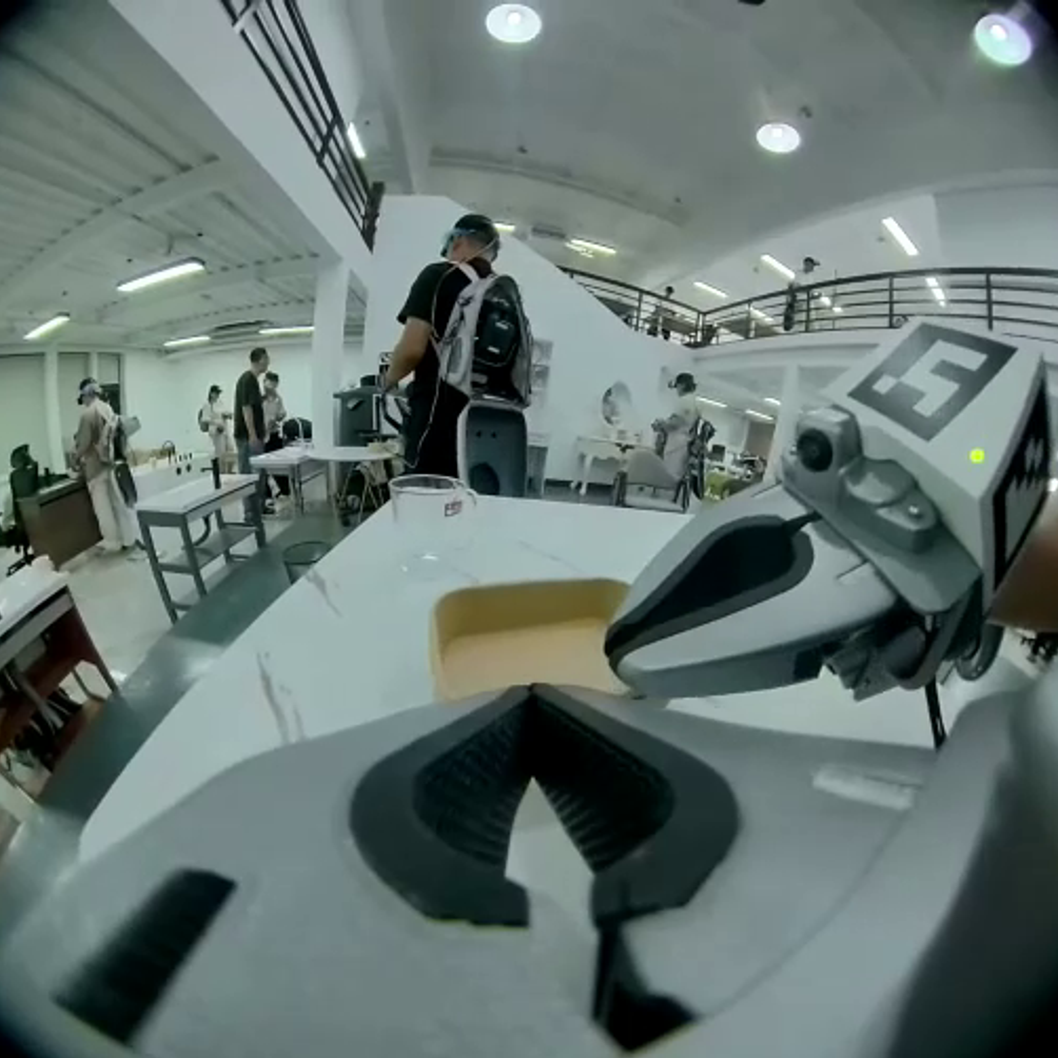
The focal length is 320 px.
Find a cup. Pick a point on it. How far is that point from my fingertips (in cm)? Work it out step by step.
Where the fingertips would meet: pixel (539, 681), depth ≈ 11.0 cm
Cup: pixel (435, 506), depth ≈ 30.3 cm
Ahead = object depth - fingertip depth = 30.3 - 11.0 = 19.3 cm
Right of the fingertips ≈ -8.8 cm
Down from the fingertips ≈ -8.2 cm
Straight-line distance = √(ahead² + right² + down²) = √(19.3² + (-8.8)² + (-8.2)²) = 22.7 cm
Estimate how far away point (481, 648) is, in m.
0.23
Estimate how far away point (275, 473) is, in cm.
236.7
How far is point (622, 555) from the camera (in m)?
0.46
